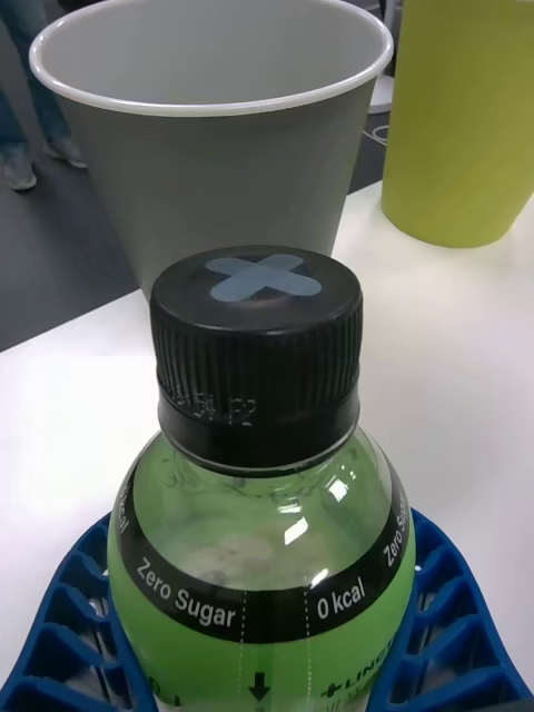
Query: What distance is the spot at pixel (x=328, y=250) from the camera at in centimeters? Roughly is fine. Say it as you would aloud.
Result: Thirty-four centimetres
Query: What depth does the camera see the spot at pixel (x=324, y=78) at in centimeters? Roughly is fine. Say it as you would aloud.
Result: Thirty-three centimetres
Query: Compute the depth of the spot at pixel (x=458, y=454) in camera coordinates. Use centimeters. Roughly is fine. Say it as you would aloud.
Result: Thirty-four centimetres
